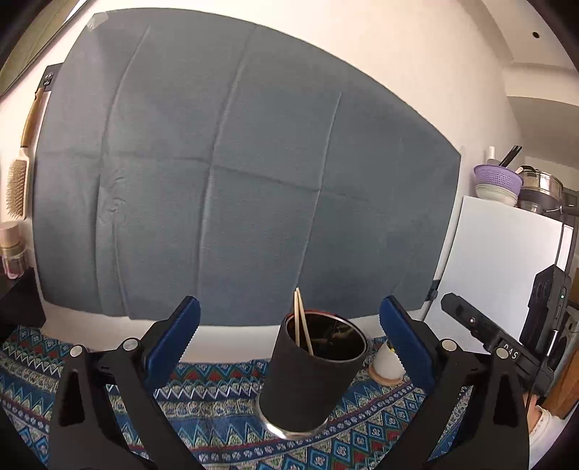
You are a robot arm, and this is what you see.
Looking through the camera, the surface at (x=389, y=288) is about 60.3 cm away.
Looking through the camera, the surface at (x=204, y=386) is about 26.6 cm away.
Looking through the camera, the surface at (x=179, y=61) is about 25.6 cm away.
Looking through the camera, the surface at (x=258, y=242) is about 40.0 cm away.
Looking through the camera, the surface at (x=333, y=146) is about 40.9 cm away.
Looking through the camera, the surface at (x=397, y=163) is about 48.8 cm away.
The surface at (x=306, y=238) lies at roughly 43.7 cm from the camera.
